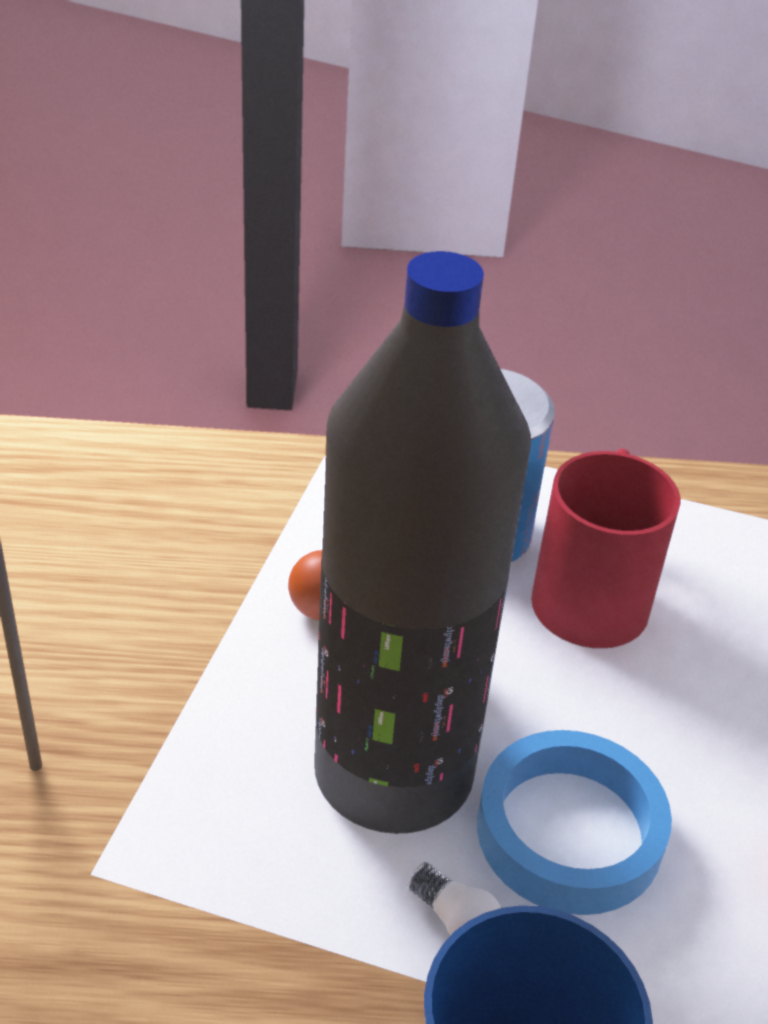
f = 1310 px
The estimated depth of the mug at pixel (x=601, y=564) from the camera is twenty-nine inches.
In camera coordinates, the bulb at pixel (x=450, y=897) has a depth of twenty-five inches.
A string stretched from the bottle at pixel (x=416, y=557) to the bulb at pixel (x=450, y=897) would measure seven inches.
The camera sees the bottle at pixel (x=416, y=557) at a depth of twenty-two inches.
